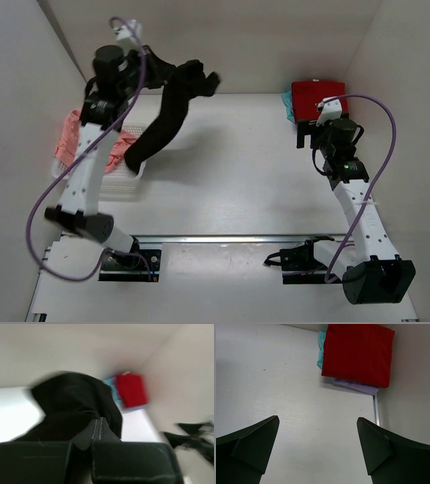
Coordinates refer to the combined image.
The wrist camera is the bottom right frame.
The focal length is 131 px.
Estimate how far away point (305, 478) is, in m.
0.35
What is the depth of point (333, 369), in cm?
40.0
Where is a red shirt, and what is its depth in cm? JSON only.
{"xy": [358, 352], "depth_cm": 42.3}
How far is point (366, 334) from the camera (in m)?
0.43
